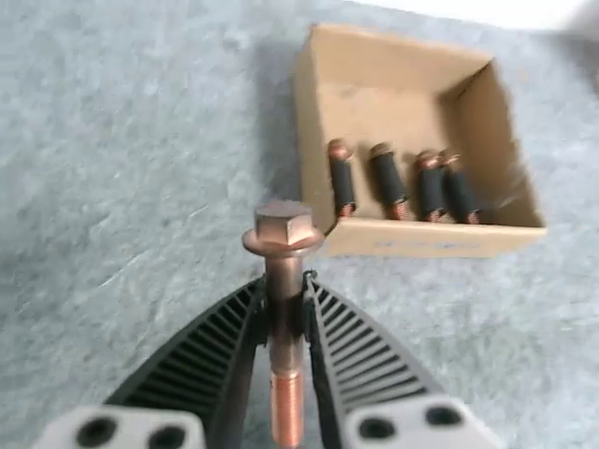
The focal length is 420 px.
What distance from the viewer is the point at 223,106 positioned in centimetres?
31.4

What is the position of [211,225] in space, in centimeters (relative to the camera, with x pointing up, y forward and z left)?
(-0.1, 27.2, 5.8)

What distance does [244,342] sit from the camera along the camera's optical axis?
0.334 feet

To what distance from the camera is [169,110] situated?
0.300 metres

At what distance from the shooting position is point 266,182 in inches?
11.70

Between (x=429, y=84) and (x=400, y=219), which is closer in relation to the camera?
(x=400, y=219)

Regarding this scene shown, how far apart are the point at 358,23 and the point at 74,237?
12.08 inches

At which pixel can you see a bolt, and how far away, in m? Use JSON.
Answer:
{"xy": [283, 230], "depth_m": 0.109}

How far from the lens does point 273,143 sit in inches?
12.31

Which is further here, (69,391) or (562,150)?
(562,150)

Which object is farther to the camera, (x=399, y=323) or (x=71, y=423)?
(x=399, y=323)

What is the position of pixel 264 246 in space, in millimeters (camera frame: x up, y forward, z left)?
(-6, 111, 9)

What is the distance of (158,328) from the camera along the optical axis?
0.237 metres

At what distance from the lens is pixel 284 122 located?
324 mm

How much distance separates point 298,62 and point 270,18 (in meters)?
0.068

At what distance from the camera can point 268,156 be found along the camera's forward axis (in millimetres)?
306

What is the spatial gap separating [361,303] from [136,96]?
0.211m

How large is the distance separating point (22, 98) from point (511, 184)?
340mm
